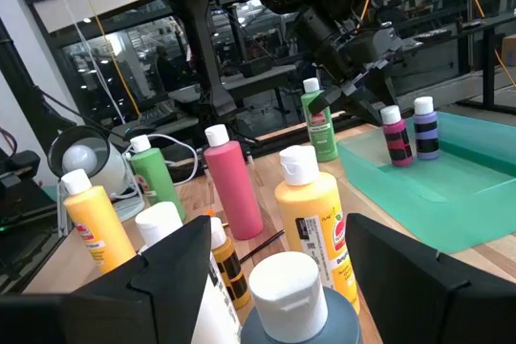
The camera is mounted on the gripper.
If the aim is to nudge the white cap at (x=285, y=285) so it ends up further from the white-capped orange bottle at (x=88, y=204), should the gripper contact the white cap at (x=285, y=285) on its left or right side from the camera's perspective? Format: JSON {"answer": "left"}
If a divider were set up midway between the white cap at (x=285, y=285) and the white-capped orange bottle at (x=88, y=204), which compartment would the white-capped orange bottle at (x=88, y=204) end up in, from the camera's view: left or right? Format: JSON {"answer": "left"}
